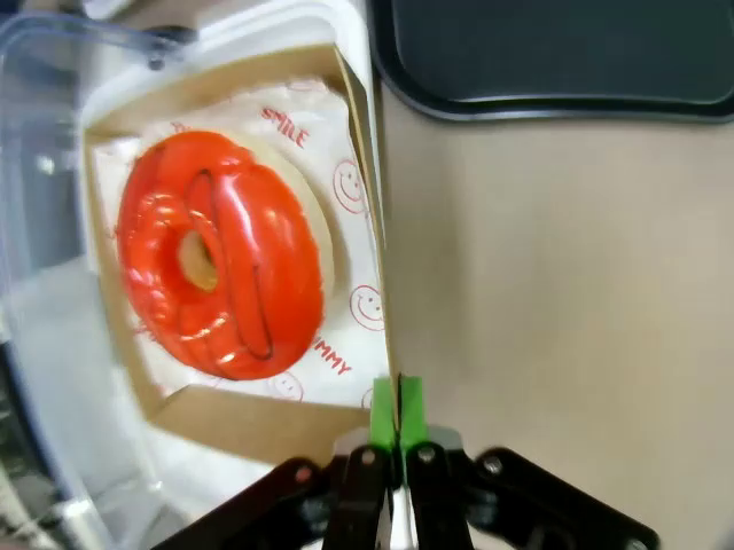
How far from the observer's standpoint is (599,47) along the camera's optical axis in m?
0.196

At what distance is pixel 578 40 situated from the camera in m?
0.199

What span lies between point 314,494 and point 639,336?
0.230m

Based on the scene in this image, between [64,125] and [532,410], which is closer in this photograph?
[532,410]

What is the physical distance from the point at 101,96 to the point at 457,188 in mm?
312

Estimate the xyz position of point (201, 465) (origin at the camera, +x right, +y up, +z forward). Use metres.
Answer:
(-0.177, -0.197, 0.389)

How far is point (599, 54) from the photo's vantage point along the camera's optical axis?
0.646 feet

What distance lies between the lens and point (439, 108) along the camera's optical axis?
23.3cm

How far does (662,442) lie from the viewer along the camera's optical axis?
0.229 meters

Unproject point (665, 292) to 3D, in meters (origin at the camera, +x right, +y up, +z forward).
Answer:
(0.187, -0.007, 0.213)

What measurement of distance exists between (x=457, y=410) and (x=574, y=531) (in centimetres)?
21.8

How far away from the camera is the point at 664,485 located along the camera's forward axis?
23.1 cm

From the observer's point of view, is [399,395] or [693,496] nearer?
[399,395]

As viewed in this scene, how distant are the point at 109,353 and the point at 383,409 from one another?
14.63 inches

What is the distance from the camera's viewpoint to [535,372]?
0.253 meters

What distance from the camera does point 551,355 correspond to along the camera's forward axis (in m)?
0.247

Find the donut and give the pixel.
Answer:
[221, 254]

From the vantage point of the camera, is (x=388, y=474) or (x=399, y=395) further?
(x=399, y=395)
